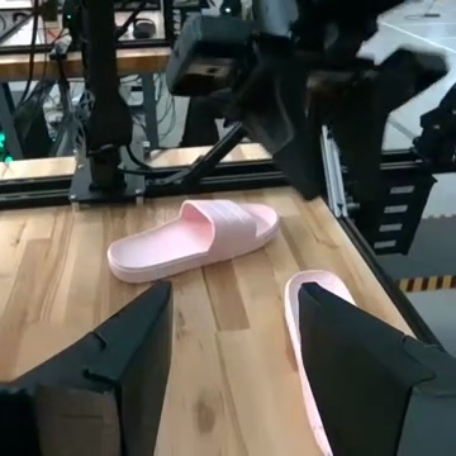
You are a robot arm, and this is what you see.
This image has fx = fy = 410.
How far does the camera sit from the pink slide located at (222, 228)? (Unit: centimetres) Reply in plain English. -> The pink slide located at (222, 228) appears at a camera distance of 55.5 centimetres.
How far does the camera sit from the near-edge slide located at (329, 278)? (Unit: centimetres) Reply in plain English. -> The near-edge slide located at (329, 278) appears at a camera distance of 50.5 centimetres.
I'd like the real length of the pink slide located at (222, 228), please. (Unit: centimetres) Reply in plain English. -> A ruler laid along the pink slide located at (222, 228) would read about 25.8 centimetres.
